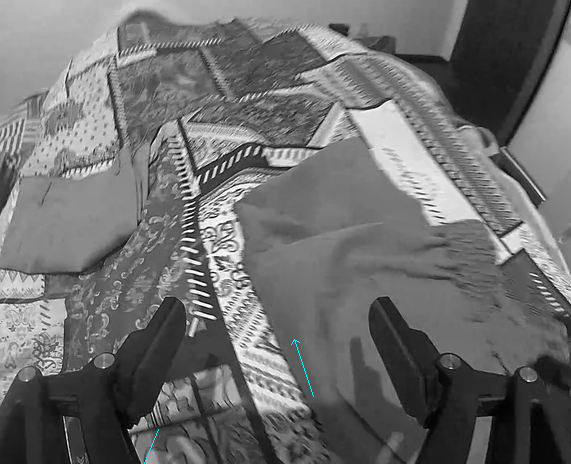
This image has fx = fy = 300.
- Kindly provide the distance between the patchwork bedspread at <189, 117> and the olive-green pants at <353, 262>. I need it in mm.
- 289 mm
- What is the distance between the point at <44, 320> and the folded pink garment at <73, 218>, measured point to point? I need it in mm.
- That's roughly 142 mm.
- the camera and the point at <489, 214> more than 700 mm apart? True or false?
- false
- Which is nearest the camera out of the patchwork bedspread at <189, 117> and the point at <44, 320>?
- I'd say the point at <44, 320>.
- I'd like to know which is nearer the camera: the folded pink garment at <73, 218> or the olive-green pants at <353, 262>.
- The olive-green pants is in front.
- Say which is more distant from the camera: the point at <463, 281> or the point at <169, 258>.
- The point at <169, 258> lies farther out.
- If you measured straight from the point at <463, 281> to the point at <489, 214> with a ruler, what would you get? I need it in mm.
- The distance is about 223 mm.
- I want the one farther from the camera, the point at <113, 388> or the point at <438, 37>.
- I think the point at <438, 37>.
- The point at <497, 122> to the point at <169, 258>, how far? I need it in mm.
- My estimate is 2170 mm.
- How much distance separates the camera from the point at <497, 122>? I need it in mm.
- Estimated at 1538 mm.
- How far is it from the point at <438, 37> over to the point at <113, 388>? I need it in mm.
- Around 2547 mm.
